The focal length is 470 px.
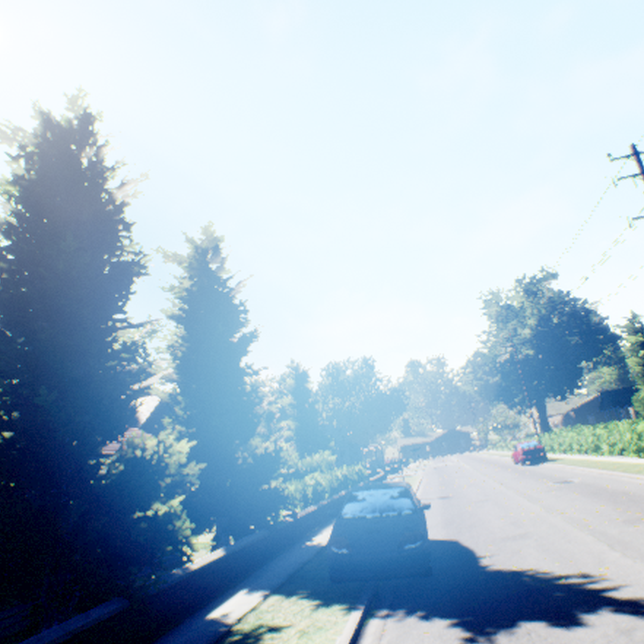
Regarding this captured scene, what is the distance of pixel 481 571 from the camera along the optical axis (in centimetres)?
849

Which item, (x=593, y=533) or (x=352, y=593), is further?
(x=593, y=533)

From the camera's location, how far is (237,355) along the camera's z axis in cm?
1562

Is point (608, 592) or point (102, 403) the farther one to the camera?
point (102, 403)

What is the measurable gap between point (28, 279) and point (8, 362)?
1513 millimetres

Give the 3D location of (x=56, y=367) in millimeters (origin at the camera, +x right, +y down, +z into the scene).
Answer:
(-4893, 830, 9019)

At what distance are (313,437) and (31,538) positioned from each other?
5341cm

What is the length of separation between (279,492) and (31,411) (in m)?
8.52

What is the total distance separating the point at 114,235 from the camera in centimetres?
966

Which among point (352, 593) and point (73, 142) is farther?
point (73, 142)

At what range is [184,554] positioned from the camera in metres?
8.67

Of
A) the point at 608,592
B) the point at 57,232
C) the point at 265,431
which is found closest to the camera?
the point at 608,592

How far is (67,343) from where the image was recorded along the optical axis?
9.12m

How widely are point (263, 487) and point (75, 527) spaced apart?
700 cm

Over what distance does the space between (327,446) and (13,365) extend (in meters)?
54.4

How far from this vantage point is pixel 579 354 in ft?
217

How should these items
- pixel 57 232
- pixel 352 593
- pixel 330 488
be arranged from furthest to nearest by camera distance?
pixel 330 488
pixel 57 232
pixel 352 593

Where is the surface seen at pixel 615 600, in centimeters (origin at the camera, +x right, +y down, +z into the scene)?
(386, 366, 600)

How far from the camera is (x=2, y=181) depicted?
9273mm

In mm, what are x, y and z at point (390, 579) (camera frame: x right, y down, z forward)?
(1229, 4507, 8266)

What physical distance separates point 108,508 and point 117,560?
1005mm

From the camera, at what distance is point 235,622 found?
25.5ft

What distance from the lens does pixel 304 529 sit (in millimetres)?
16646
